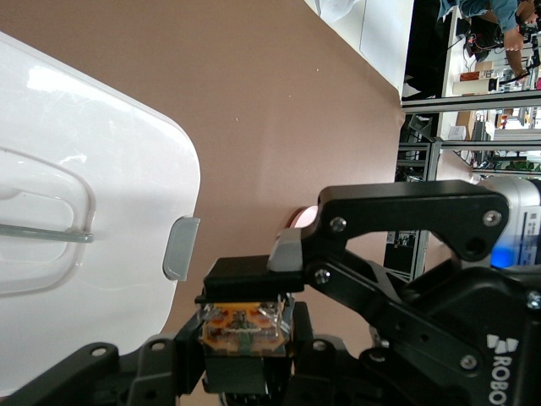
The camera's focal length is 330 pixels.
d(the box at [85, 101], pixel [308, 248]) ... 0.21 m
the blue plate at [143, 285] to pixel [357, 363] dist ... Not in view
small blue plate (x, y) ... No small blue plate in this image
